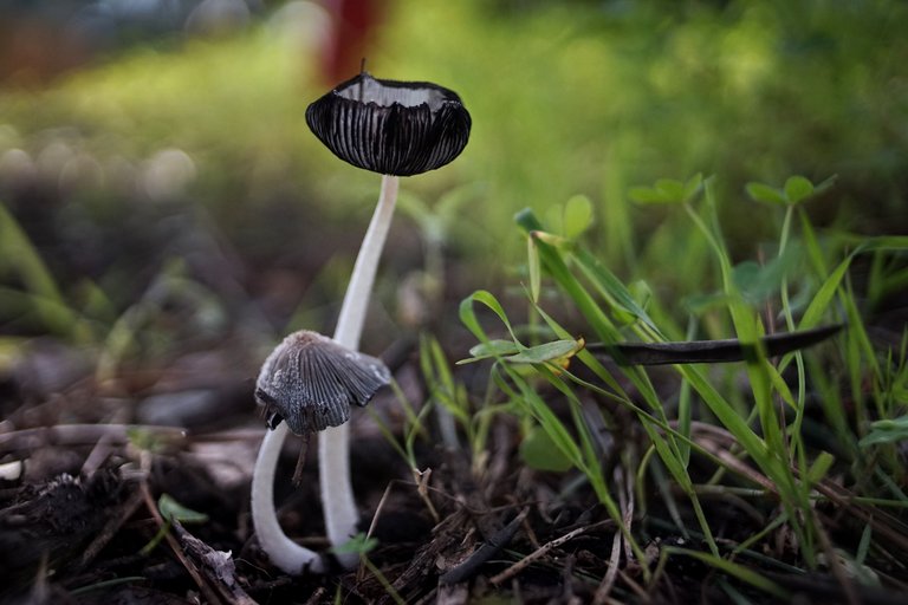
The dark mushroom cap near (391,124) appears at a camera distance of 6.3 inches.
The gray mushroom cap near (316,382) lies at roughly 6.5 inches from the camera.
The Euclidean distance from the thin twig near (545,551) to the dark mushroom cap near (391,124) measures 3.2 inches.
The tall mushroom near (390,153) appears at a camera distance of 6.5 inches.
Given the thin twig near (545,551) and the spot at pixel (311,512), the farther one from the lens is the spot at pixel (311,512).
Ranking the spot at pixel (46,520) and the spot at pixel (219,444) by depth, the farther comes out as the spot at pixel (219,444).
